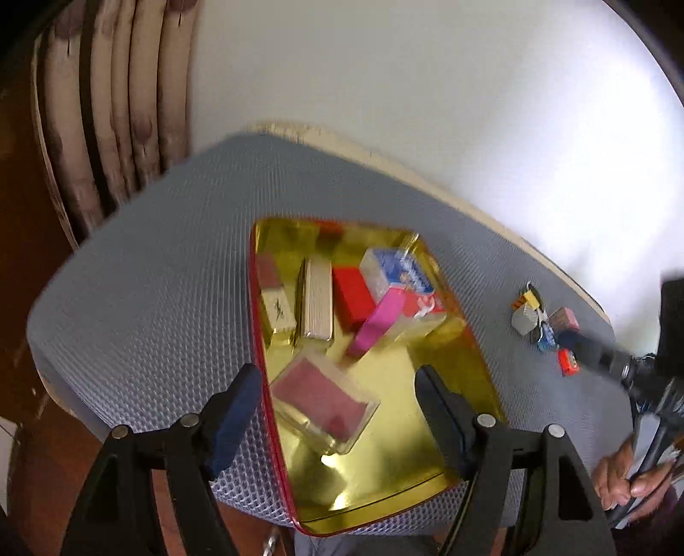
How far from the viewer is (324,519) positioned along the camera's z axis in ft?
0.45

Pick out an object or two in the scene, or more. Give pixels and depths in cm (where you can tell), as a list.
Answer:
- red box (353,297): 23.0 cm
- gold tray (411,381)
- red insert (323,400)
- pink block (378,319): 19.2 cm

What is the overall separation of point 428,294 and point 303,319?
115 millimetres

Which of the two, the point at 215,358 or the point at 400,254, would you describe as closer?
the point at 215,358

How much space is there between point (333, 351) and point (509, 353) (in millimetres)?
237

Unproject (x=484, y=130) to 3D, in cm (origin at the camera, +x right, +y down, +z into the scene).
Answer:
(28.8, -32.2, 38.2)

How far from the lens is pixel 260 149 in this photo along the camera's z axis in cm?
38.8

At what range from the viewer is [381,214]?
1.184ft

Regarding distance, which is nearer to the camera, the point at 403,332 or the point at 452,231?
the point at 403,332

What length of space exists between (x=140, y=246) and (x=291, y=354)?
0.662 feet

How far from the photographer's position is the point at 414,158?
484mm

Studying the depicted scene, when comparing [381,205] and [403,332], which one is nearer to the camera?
[403,332]

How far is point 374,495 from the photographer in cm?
15.6

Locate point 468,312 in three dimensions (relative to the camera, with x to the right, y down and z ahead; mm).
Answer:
(162, 23, 299)

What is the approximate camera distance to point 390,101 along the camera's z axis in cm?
40.4

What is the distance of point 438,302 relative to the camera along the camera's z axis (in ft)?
0.76

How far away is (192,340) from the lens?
18.9cm

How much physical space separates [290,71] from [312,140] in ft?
0.59
